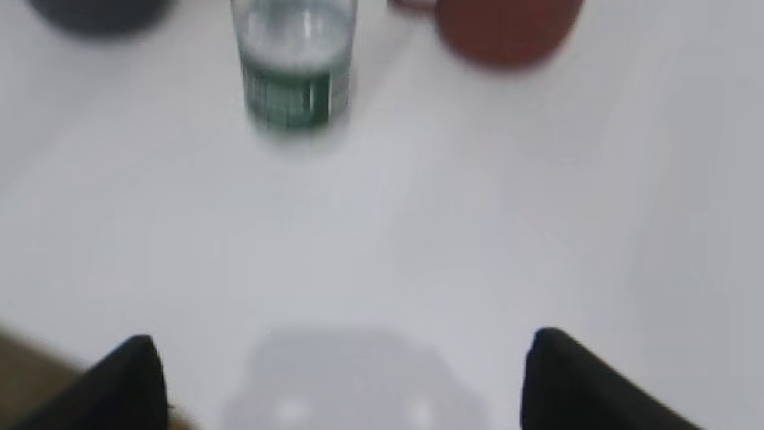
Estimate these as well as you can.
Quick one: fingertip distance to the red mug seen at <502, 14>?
~27.8 cm.
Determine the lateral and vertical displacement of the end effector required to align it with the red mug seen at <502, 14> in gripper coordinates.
8.7 cm right and 4.7 cm up.
